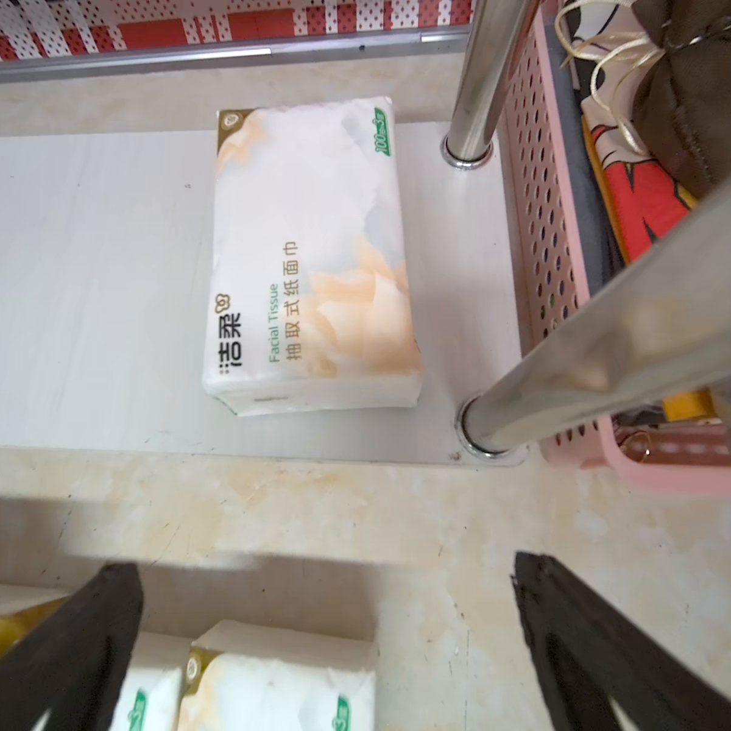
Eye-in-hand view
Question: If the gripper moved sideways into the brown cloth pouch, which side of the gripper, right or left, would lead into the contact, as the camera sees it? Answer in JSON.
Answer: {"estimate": "right"}

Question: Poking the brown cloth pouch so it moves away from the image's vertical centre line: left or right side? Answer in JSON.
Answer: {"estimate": "left"}

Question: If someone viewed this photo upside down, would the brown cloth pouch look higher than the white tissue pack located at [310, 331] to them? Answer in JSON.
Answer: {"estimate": "no"}

